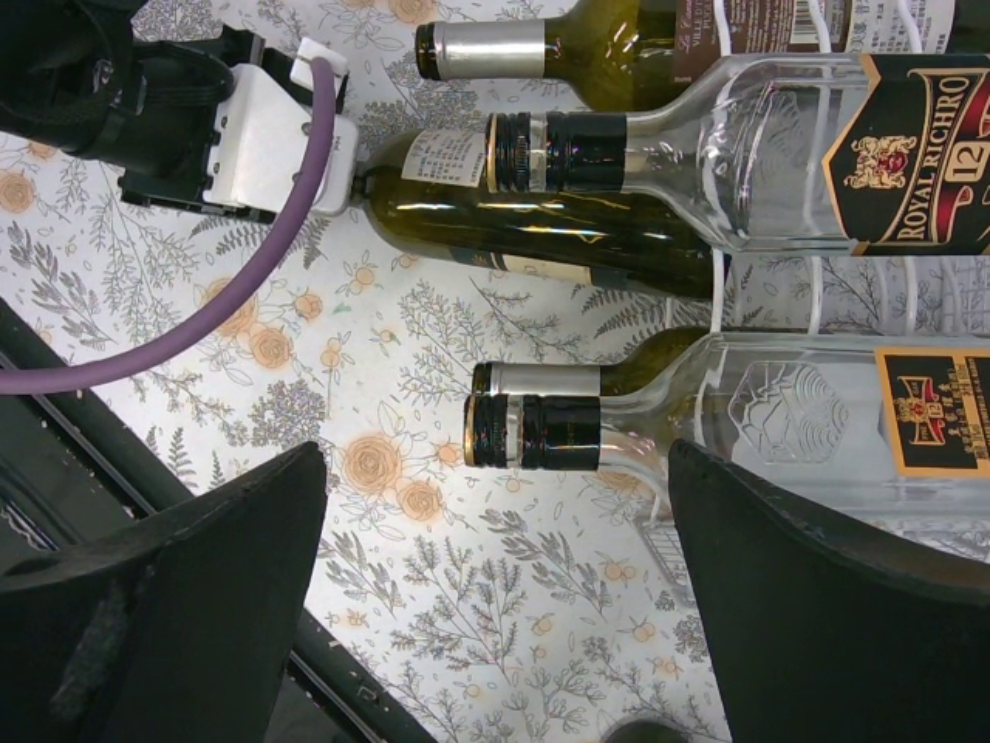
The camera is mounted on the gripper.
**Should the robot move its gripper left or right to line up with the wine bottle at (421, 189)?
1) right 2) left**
2) left

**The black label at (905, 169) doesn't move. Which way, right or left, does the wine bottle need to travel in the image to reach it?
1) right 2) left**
1) right

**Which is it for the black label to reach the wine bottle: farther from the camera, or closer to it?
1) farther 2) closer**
1) farther

